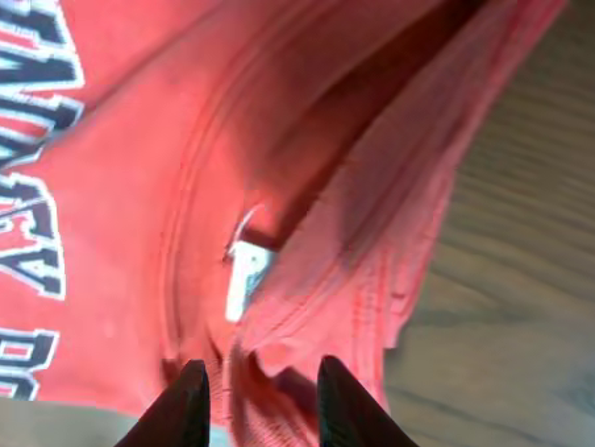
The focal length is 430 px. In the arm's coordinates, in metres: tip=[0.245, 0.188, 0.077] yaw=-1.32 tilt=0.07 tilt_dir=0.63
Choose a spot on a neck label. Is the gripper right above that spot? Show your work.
Neck label: at (242, 280)
Spot straight below the gripper: (267, 256)
Gap right in the picture ≈ -0.009 m
Gap up in the picture ≈ -0.011 m
Picture right, in the arm's axes = (cos(yaw), sin(yaw)) = (cos(-1.32), sin(-1.32)) = (0.248, -0.969)
Picture up, in the arm's axes = (-sin(yaw), cos(yaw)) = (0.969, 0.248)
Move = gap right × picture right + gap up × picture up = -0.009 × (0.248, -0.969) + (-0.011) × (0.969, 0.248) = (-0.013, 0.006) m
Goal = tip + move = (0.245, 0.188) + (-0.013, 0.006) = (0.232, 0.194) m
Length of the move = √((-0.013)² + 0.006²) = 0.014 m
Lined up (within 0.02 m)? 0.014 < 0.02, so yes
